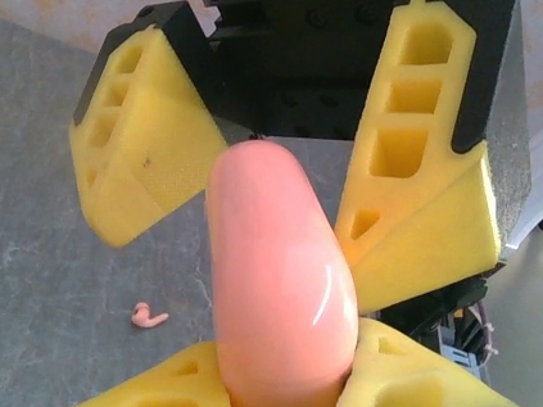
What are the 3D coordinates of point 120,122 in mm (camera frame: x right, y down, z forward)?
(-43, -23, 143)

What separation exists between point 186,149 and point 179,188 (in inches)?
0.50

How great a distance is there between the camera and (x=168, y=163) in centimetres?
15.6

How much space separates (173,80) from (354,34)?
57 mm

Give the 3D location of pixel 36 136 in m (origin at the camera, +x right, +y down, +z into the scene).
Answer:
(-0.266, -0.076, 0.569)

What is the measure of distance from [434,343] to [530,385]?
12.2 centimetres

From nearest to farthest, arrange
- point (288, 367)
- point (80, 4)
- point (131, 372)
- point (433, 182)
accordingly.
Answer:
point (288, 367)
point (433, 182)
point (131, 372)
point (80, 4)

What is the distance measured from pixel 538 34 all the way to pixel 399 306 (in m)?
0.416

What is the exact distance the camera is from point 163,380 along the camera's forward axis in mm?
77

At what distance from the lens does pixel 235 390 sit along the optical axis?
73 millimetres

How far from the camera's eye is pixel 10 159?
0.536 meters

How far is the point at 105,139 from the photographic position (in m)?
0.150

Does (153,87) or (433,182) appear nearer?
(433,182)

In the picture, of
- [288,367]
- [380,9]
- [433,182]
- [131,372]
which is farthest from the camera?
[131,372]

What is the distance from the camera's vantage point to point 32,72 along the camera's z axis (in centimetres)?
64.2

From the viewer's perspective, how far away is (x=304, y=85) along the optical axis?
0.170m

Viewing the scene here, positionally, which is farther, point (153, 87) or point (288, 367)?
point (153, 87)

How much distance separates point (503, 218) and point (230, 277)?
0.204 feet

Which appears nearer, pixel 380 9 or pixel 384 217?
pixel 384 217

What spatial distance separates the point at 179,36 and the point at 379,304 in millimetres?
102

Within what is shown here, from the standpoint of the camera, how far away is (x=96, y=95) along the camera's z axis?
0.502 feet

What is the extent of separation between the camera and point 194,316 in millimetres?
482

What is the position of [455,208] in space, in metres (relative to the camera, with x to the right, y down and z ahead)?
(0.033, 0.001, 0.092)
